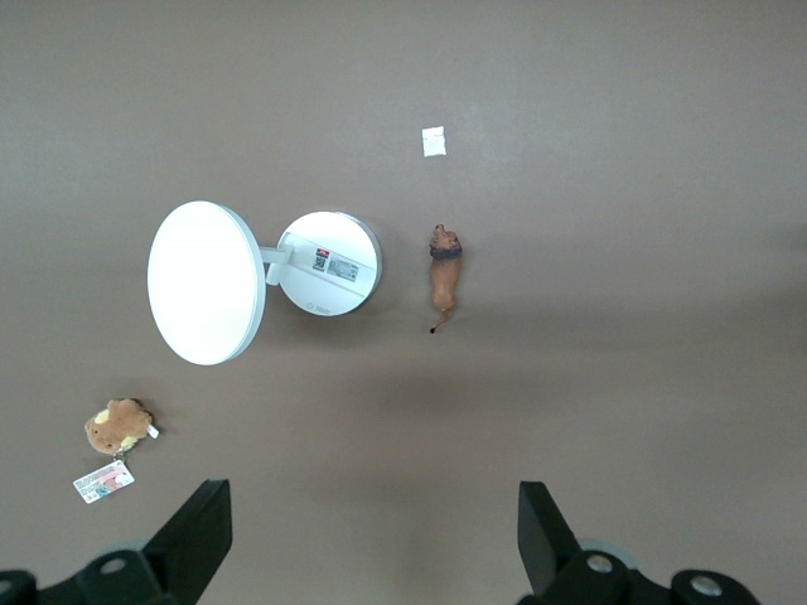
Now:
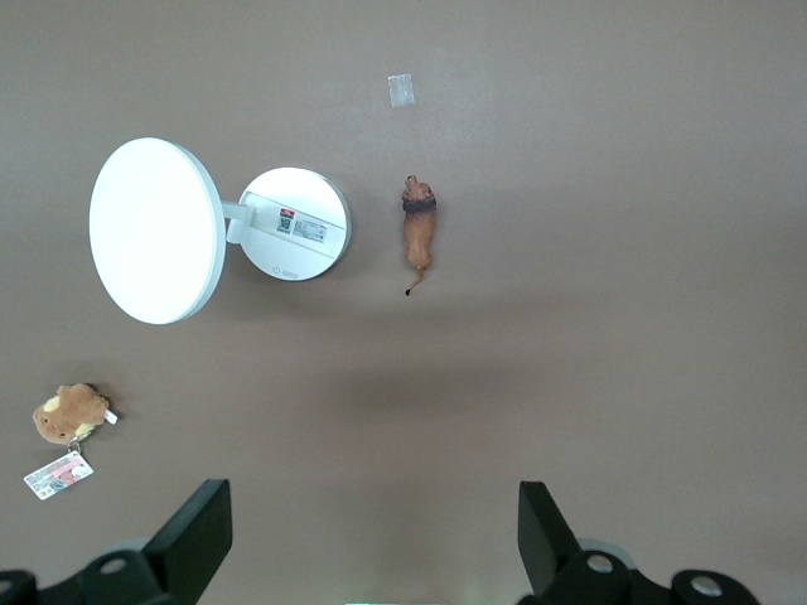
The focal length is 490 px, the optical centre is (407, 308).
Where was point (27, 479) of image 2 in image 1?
[76, 483]
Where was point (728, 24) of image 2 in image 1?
[753, 86]
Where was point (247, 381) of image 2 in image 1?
[279, 405]
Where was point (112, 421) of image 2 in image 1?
[154, 435]
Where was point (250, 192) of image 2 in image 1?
[289, 232]
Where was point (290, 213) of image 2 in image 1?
[325, 253]
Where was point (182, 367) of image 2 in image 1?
[219, 389]
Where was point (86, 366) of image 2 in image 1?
[134, 382]
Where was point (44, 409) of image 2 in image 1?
[95, 420]
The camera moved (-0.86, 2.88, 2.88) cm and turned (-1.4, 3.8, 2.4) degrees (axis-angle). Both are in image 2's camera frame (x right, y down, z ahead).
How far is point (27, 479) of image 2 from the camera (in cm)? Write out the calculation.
Match in image 1: (76, 483)
Lens distortion: small
With the camera's turn undone = (76, 483) rotated by (1.4, -3.8, -2.4) degrees = (38, 493)
Disparity in y = 493 - 479 = 14 px
Pixels from centre = 493 - 308 = 185 px
Depth = (focal length * move down - pixels from centre * move ahead) / disparity = (490 * 2.88 - 185 * 2.88) / 14 = (1411.2 - 532.8) / 14 = 878.4 / 14 = 62.7 cm
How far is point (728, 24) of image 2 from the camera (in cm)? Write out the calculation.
Match in image 1: (753, 86)
Lens distortion: small
With the camera's turn undone = (753, 86) rotated by (1.4, -3.8, -2.4) degrees = (701, 68)
Disparity in y = 68 - 24 = 44 px
Pixels from centre = 68 - 308 = -240 px
Depth = (focal length * move down - pixels from centre * move ahead) / disparity = (490 * 2.88 - (-240) * 2.88) / 44 = (1411.2 - (-691.2)) / 44 = 2102.4 / 44 = 47.8 cm
